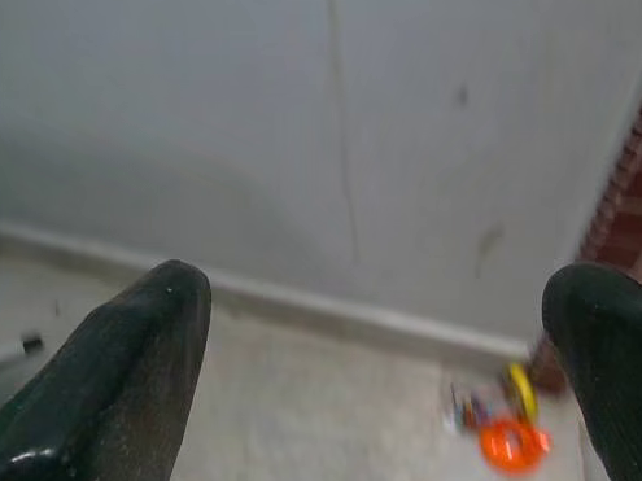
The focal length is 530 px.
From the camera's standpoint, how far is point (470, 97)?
0.533 metres

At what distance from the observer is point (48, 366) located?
0.220 ft

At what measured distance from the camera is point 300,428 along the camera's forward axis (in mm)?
816

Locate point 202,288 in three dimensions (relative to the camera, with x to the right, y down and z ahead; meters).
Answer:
(-0.022, 0.009, 0.101)

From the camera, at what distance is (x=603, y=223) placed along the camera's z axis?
21.46 inches

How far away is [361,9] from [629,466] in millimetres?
504

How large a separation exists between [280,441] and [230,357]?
0.178m

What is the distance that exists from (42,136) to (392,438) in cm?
71.5

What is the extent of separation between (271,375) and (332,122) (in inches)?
18.08

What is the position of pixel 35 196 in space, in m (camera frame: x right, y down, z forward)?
(-0.498, -0.076, 0.940)

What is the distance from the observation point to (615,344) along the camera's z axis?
0.077 m

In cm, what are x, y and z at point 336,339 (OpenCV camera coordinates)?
(2.7, 17.2, 91.2)

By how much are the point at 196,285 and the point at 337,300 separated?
2.533ft

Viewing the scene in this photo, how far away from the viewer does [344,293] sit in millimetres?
846

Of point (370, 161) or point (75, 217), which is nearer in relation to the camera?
point (370, 161)

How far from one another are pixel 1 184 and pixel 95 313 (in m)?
1.025

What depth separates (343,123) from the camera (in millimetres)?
613

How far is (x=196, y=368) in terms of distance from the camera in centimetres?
10.0

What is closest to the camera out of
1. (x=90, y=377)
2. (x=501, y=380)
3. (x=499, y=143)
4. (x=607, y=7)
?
(x=90, y=377)

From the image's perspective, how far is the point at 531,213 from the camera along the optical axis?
0.609 metres

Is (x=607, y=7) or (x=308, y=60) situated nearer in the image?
(x=607, y=7)

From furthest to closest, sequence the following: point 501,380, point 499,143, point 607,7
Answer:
point 501,380 → point 499,143 → point 607,7
